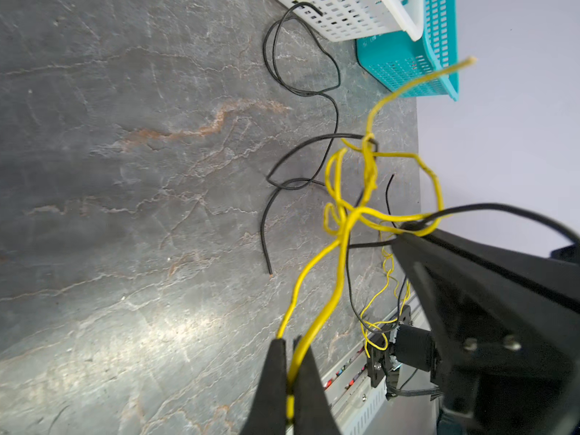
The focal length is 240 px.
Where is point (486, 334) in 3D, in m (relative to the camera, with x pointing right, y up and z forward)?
(0.099, -0.055, 0.127)

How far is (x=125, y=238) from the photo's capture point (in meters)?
0.153

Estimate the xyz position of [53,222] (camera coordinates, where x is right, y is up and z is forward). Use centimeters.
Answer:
(-12.7, -0.2, 12.8)

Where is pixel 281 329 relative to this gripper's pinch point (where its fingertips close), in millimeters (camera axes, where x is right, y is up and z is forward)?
(-5, -42, 121)

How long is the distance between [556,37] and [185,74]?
76.3 centimetres

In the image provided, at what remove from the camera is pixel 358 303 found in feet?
1.251

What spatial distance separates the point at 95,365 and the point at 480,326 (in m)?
0.215

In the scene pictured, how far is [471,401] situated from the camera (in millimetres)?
127

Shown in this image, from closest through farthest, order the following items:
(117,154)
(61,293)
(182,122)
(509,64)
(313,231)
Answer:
(61,293) < (117,154) < (182,122) < (313,231) < (509,64)

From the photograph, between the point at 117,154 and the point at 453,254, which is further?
the point at 117,154

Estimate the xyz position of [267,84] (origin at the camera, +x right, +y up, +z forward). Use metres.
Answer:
(-0.023, 0.126, 0.245)

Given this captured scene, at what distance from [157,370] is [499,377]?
0.656ft

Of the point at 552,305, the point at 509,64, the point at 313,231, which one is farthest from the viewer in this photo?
the point at 509,64

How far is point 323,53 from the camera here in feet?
1.054

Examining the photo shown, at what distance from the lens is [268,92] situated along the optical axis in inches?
9.69

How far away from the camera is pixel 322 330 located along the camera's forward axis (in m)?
0.309

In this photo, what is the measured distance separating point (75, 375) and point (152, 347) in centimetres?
4.0

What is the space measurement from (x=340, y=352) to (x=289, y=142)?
0.268 metres

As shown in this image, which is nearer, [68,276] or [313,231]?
[68,276]

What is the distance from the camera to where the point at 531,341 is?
0.104 meters

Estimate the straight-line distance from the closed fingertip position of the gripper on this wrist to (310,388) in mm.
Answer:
28

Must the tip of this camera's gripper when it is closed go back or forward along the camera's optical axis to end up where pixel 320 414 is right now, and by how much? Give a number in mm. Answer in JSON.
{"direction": "back", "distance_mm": 33}

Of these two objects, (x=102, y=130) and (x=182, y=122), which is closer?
(x=102, y=130)

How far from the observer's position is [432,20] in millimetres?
495

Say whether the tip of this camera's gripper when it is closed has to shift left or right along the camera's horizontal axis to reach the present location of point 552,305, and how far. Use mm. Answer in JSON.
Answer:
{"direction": "right", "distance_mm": 113}

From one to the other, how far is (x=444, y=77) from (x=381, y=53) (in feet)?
0.348

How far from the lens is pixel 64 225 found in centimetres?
13.1
